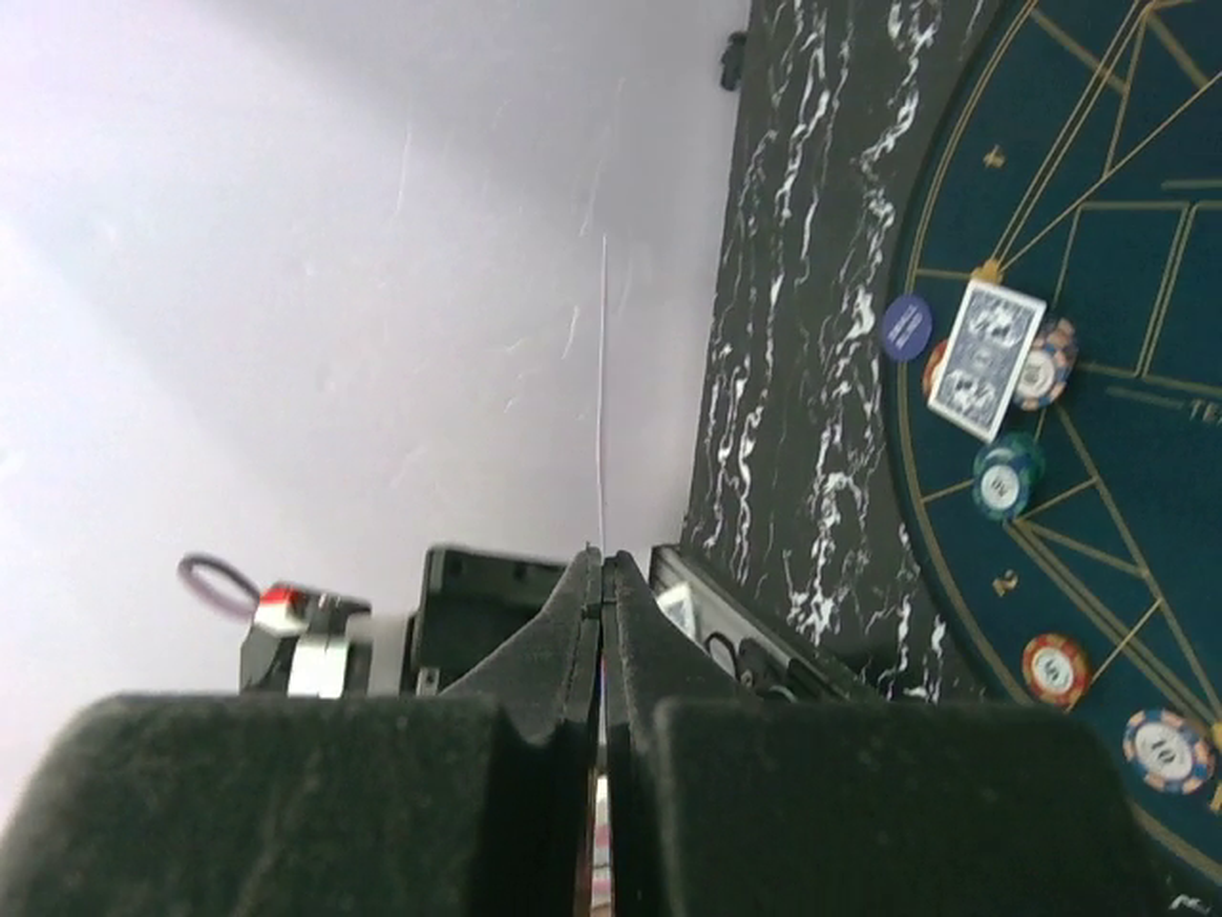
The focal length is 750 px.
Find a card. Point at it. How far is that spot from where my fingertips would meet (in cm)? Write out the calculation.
Where the fingertips would meet: pixel (604, 566), depth ≈ 14.9 cm
Card: pixel (995, 329), depth ≈ 46.2 cm
Forward = object depth − fingertip depth = 46.2 − 14.9 = 31.3 cm
Right of the fingertips ≈ 24.0 cm
Down from the fingertips ≈ -10.5 cm
Straight-line distance = √(forward² + right² + down²) = √(31.3² + 24.0² + (-10.5)²) = 40.8 cm
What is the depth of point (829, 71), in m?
0.631
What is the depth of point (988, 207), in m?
0.487
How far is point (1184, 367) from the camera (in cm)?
38.1
